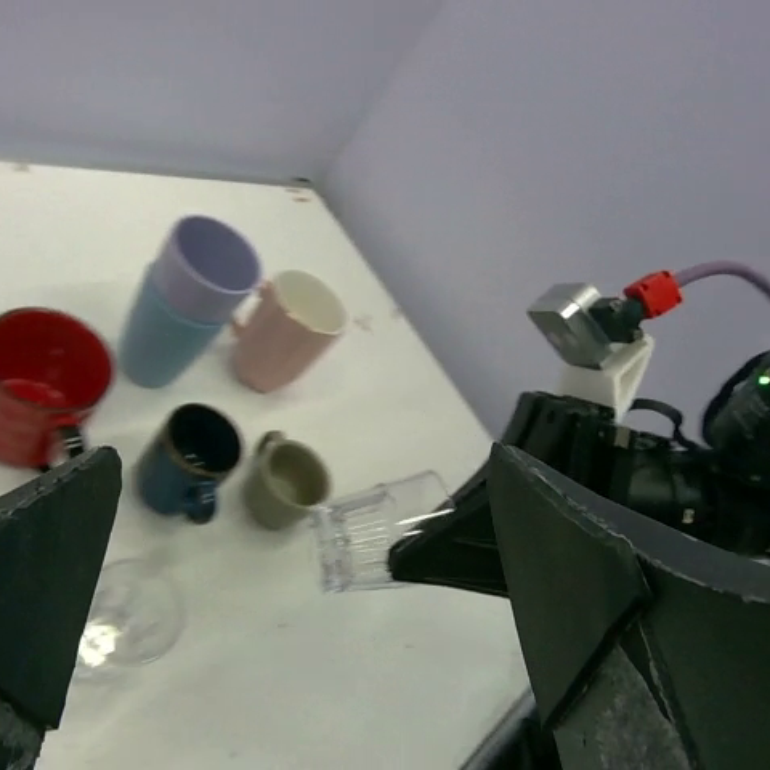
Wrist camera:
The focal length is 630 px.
To put a marker next to the red mug at (x=42, y=372) on the side nearest the beige mug at (x=302, y=472), should it go on the left or right of the red mug at (x=42, y=372) in the photo? right
Does a rightward nudge carry the dark blue cup at (x=188, y=437) away from the centre or toward the centre of the image? toward the centre
Cropping steadily from the left border, which object starts losing pixels first: the beige mug at (x=302, y=472) or the red mug at (x=42, y=372)? the red mug
